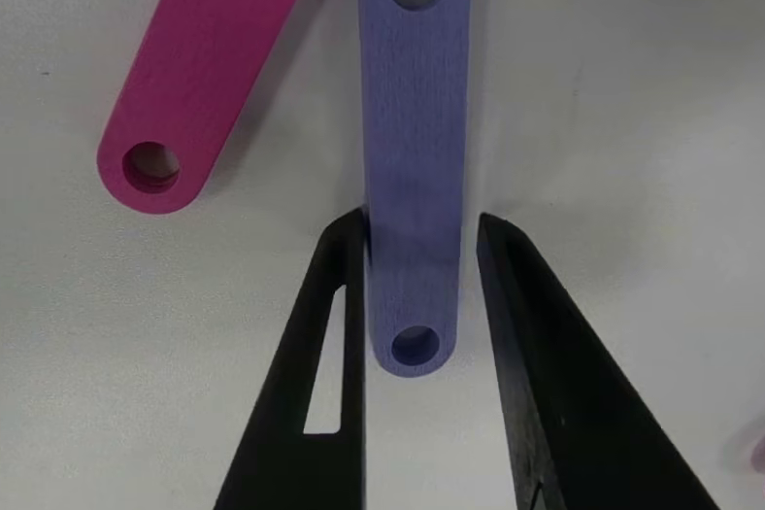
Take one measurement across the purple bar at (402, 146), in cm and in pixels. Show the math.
Actual size ≈ 1.7 cm
Edges: (364, 146), (466, 146)
Apparent size = 466 - 364 = 102 px
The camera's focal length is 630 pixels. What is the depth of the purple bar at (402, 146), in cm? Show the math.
Depth = focal length × actual size / apparent size = 630 × 1.7 / 102 = 10.5 cm
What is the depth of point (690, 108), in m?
0.118
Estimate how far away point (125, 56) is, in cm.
9.9
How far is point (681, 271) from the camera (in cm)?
13.5
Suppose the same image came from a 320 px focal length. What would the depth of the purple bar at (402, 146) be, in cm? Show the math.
Depth = focal length × actual size / apparent size = 320 × 1.7 / 102 = 5.3 cm
